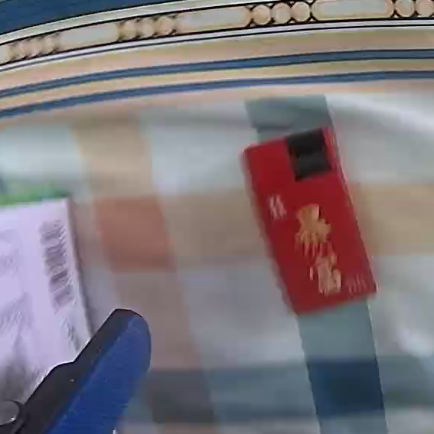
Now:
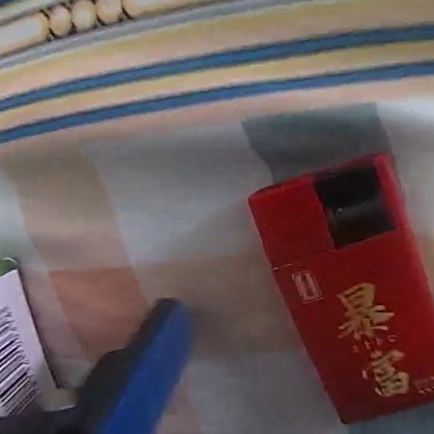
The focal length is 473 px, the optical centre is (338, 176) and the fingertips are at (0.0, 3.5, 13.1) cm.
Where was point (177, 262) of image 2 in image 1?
[191, 193]
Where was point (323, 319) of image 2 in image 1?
[285, 229]
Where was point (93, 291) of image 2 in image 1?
[126, 214]
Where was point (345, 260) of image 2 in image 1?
[302, 191]
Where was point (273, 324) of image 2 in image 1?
[252, 236]
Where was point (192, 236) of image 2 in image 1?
[204, 175]
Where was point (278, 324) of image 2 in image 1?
[256, 236]
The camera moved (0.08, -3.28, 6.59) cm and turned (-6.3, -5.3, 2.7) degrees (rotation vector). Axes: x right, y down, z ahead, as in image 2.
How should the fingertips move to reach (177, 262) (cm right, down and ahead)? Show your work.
In image 1: (191, 193)
Lens distortion: noticeable, but triangulation still works here
With the camera's turn undone = (191, 193) rotated by (6.3, 5.3, -2.7) degrees = (237, 147)
Disparity in y = 147 - 262 = -115 px
Pixels from centre = 147 - 176 = -29 px
Depth = (focal length · move down - pixels from centre · move ahead) / disparity = (473 · (-3.28) - (-29) · 6.59) / (-115) = (-1551.44 - (-191.11)) / (-115) = -1360.33 / (-115) = 11.8 cm
Right of the camera ≈ -4.2 cm
Down from the camera ≈ 2.3 cm
Offset = (right, down, depth) - fingertips = (-4.2, 2.3, 11.8) - (0.0, 3.5, 13.1) = (-4.2, -1.2, -1.3) cm
Is that point where the fingertips would close? maybe
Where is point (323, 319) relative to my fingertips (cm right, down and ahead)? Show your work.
In image 1: (285, 229)
Lens distortion: small
With the camera's turn undone = (285, 229) rotated by (6.3, 5.3, -2.7) degrees = (330, 178)
Disparity in y = 178 - 319 = -141 px
Pixels from centre = 178 - 176 = 2 px
Depth = (focal length · move down - pixels from centre · move ahead) / disparity = (473 · (-3.28) - 2 · 6.59) / (-141) = (-1551.44 - 13.18) / (-141) = -1564.62 / (-141) = 11.1 cm
Right of the camera ≈ -0.4 cm
Down from the camera ≈ 3.5 cm
Offset = (right, down, depth) - fingertips = (-0.4, 3.5, 11.1) - (0.0, 3.5, 13.1) = (-0.4, 0.0, -2.0) cm
Is that point where the fingertips would close? yes
